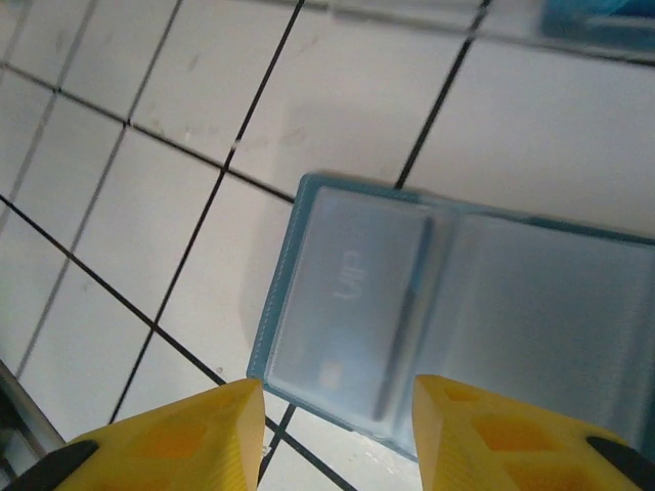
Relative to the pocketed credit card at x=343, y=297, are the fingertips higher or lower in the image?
Lower.
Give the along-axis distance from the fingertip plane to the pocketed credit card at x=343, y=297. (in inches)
Approximately 3.1 in.
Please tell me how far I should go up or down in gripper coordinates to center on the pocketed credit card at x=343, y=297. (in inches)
Down: 0.9 in.
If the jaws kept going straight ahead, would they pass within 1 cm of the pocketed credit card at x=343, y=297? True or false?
false
